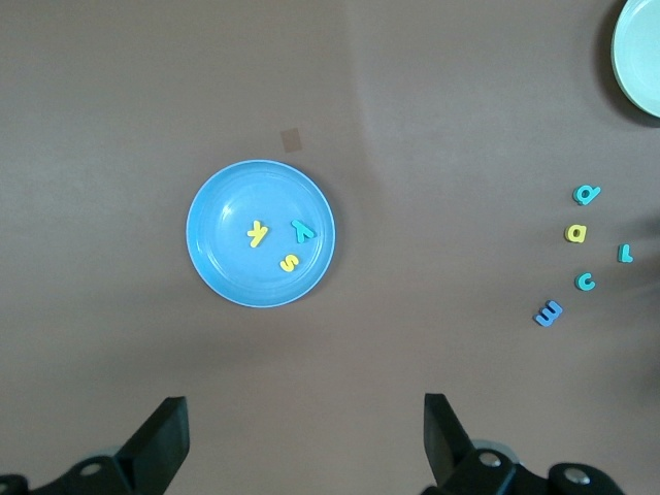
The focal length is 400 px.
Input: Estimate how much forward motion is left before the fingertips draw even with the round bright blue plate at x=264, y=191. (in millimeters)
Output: 388
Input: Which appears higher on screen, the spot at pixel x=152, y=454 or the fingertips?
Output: the fingertips
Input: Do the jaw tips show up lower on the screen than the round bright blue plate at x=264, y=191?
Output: yes
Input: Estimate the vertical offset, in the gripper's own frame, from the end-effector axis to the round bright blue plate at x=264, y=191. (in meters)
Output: up by 0.111
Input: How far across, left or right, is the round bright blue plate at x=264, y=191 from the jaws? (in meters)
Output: left by 0.083
